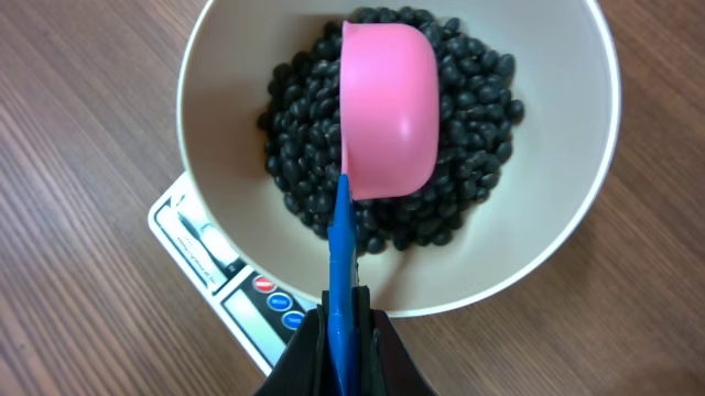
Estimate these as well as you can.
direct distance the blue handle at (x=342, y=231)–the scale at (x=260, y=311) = 14.7 centimetres.
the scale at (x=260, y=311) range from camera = 21.8 centimetres.
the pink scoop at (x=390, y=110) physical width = 3.7 centimetres.
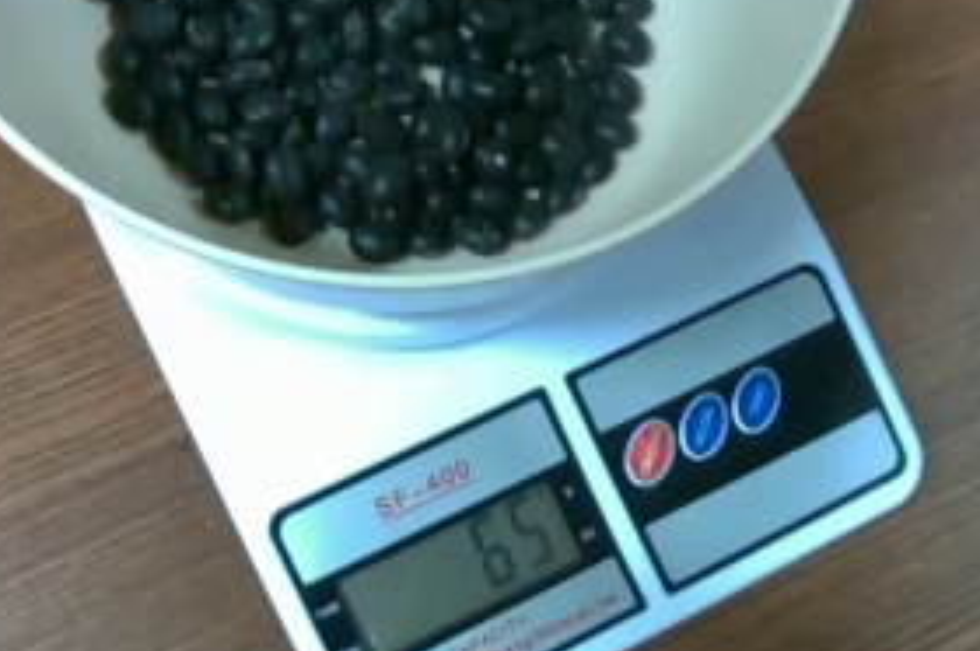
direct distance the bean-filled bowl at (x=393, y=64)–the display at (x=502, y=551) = 10.7 centimetres.
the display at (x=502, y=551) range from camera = 25.4 centimetres.
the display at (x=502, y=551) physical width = 2.0 centimetres.
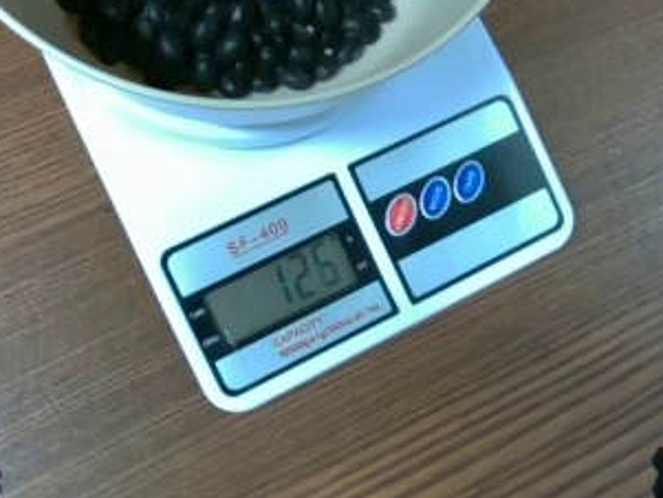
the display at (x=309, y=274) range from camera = 25.6 centimetres.
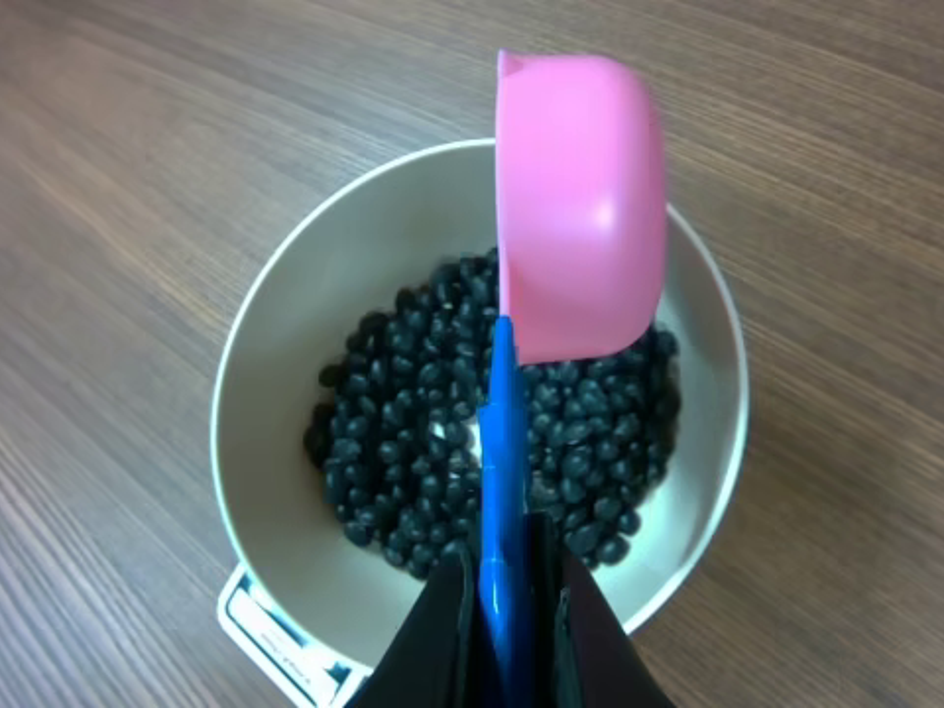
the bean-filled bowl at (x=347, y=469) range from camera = 23.1 centimetres.
